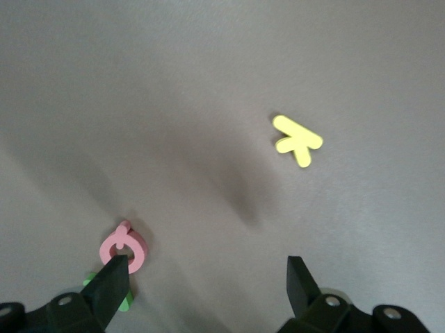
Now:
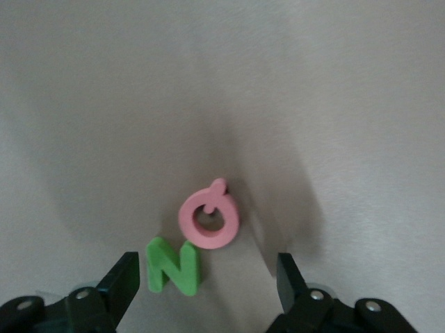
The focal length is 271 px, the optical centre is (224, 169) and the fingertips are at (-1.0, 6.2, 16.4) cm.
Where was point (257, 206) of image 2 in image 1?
[156, 237]
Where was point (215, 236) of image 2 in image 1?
[130, 264]
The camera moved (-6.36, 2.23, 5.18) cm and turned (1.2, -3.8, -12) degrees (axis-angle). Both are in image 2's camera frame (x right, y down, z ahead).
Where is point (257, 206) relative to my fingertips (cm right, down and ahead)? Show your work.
In image 1: (156, 237)
Lens distortion: small
Corrected for the turn = (156, 237) rotated by (-1.2, 3.8, 12) degrees = (161, 228)
Disparity in x = 161 - 257 = -96 px
Pixels from centre = 161 - 224 = -63 px
Depth = (focal length * move right - pixels from centre * move ahead) / disparity = (271 * (-6.36) - (-63) * 5.18) / (-96) = (-1723.56 - (-326.34)) / (-96) = -1397.22 / (-96) = 14.6 cm
Right of the camera = (x - centre x) * depth / focal length = (257 - 224) * 14.6 / 271 = 1.8 cm
Down from the camera = (y - centre y) * depth / focal length = (206 - 169) * 14.6 / 271 = 2.0 cm
From the fingertips = (right, down, depth) - fingertips = (1.8, 2.0, 14.6) - (-1.0, 6.2, 16.4) = (2.8, -4.2, -1.8) cm
Is that point where the fingertips would close? no
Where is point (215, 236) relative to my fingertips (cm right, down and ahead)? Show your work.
In image 1: (130, 264)
Lens distortion: small
Corrected for the turn = (130, 264) rotated by (-1.2, 3.8, 12) degrees = (131, 249)
Disparity in x = 131 - 215 = -84 px
Pixels from centre = 131 - 224 = -93 px
Depth = (focal length * move right - pixels from centre * move ahead) / disparity = (271 * (-6.36) - (-93) * 5.18) / (-84) = (-1723.56 - (-481.74)) / (-84) = -1241.82 / (-84) = 14.8 cm
Right of the camera = (x - centre x) * depth / focal length = (215 - 224) * 14.8 / 271 = -0.5 cm
Down from the camera = (y - centre y) * depth / focal length = (236 - 169) * 14.8 / 271 = 3.7 cm
From the fingertips = (right, down, depth) - fingertips = (-0.5, 3.7, 14.8) - (-1.0, 6.2, 16.4) = (0.5, -2.5, -1.6) cm
Is that point where the fingertips would close? no
